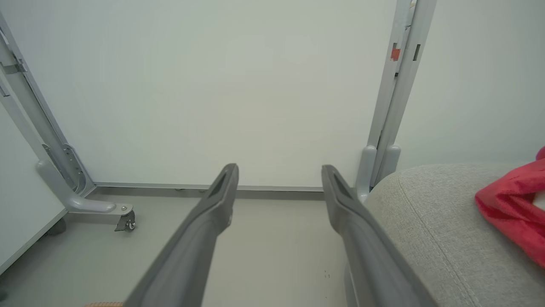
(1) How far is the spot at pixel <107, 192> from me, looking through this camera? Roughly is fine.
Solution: 826 millimetres
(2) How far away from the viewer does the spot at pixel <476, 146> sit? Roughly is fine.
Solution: 582 millimetres
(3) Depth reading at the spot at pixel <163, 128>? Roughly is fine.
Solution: 623 millimetres
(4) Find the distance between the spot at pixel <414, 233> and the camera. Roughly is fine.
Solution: 260 millimetres
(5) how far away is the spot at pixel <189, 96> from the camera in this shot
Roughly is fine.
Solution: 568 millimetres
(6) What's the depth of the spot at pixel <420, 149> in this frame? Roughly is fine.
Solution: 601 millimetres
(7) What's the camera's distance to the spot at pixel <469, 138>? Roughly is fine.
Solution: 572 millimetres
